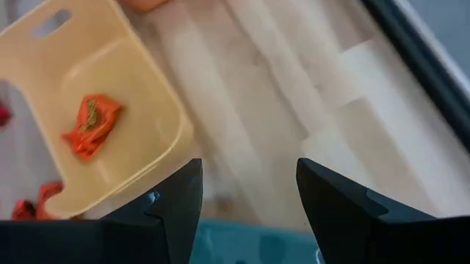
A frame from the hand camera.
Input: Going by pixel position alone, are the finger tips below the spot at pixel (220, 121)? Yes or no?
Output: yes
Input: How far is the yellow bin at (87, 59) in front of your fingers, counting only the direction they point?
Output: 220 mm
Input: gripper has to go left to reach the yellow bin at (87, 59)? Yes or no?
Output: yes
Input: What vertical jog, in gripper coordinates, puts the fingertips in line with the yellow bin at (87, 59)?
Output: 35 mm up
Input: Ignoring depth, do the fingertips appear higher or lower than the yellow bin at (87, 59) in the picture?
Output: lower
